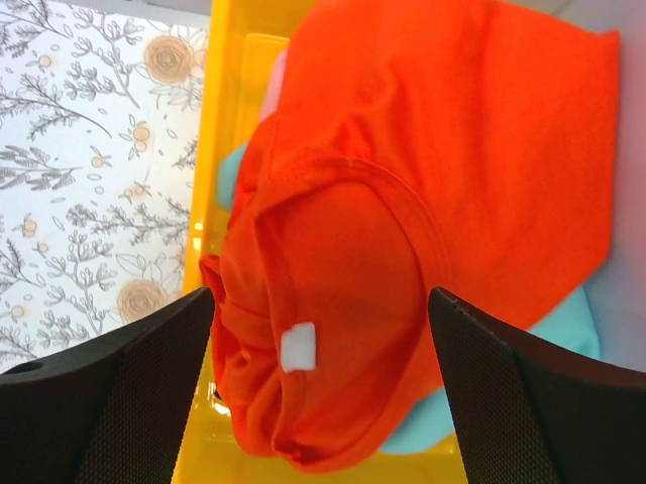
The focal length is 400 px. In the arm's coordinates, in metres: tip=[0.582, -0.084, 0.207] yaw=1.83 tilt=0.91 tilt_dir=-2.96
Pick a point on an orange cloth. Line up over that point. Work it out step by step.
Orange cloth: pixel (434, 151)
Spot straight below the gripper: (312, 289)
Offset right in the image ≈ 0.058 m
Offset up in the image ≈ 0.065 m
Image right, in the arm's axes = (cos(yaw), sin(yaw)) = (cos(1.83), sin(1.83)) = (-0.256, 0.967)
Image up, in the arm's axes = (-sin(yaw), cos(yaw)) = (-0.967, -0.256)
Move = offset right × image right + offset up × image up = 0.058 × (-0.256, 0.967) + 0.065 × (-0.967, -0.256) = (-0.078, 0.039) m
Goal = tip + move = (0.582, -0.084) + (-0.078, 0.039) = (0.504, -0.045) m
Length of the move = √((-0.078)² + 0.039²) = 0.087 m
Lined up before the move (within 0.02 m)? 0.087 ≥ 0.02, so no
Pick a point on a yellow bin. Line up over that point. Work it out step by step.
Yellow bin: pixel (252, 30)
Spot straight below the gripper: (312, 289)
Offset right in the image ≈ -0.040 m
Offset up in the image ≈ 0.193 m
Image right, in the arm's axes = (cos(yaw), sin(yaw)) = (cos(1.83), sin(1.83)) = (-0.256, 0.967)
Image up, in the arm's axes = (-sin(yaw), cos(yaw)) = (-0.967, -0.256)
Move = offset right × image right + offset up × image up = -0.040 × (-0.256, 0.967) + 0.193 × (-0.967, -0.256) = (-0.176, -0.088) m
Goal = tip + move = (0.582, -0.084) + (-0.176, -0.088) = (0.406, -0.172) m
Length of the move = √((-0.176)² + (-0.088)²) = 0.197 m
Lined up before the move (within 0.02 m)? 0.197 ≥ 0.02, so no
